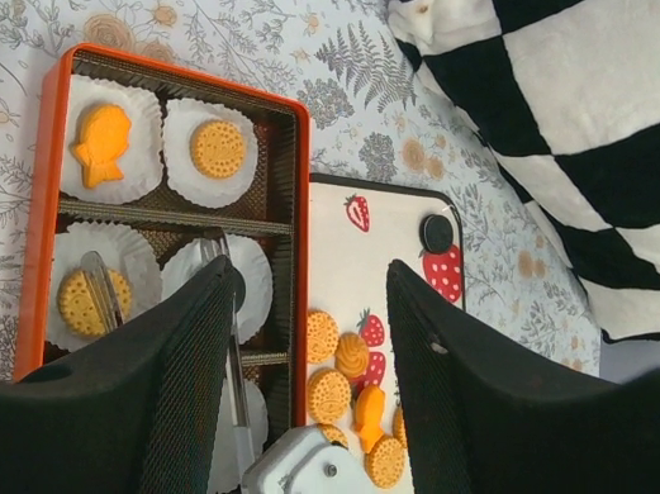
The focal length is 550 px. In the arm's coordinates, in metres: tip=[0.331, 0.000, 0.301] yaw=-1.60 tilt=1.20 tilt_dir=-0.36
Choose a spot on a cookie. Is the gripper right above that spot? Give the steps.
Cookie: pixel (330, 386)
Spot straight below the gripper: (43, 290)
Gap right in the image ~ 0.250 m
Gap up in the image ~ -0.083 m
Image right, in the arm's axes = (cos(yaw), sin(yaw)) = (cos(-1.60), sin(-1.60)) = (-0.029, -1.000)
Image up, in the arm's axes = (-sin(yaw), cos(yaw)) = (1.000, -0.029)
Move = gap right * image right + gap up * image up = 0.250 * (-0.029, -1.000) + (-0.083) * (1.000, -0.029) = (-0.090, -0.248) m
Goal = tip + move = (0.331, 0.000) + (-0.090, -0.248) = (0.241, -0.248) m
Length of the move = sqrt((-0.090)**2 + (-0.248)**2) = 0.264 m
Lined up (within 0.02 m)? 0.264 >= 0.02, so no
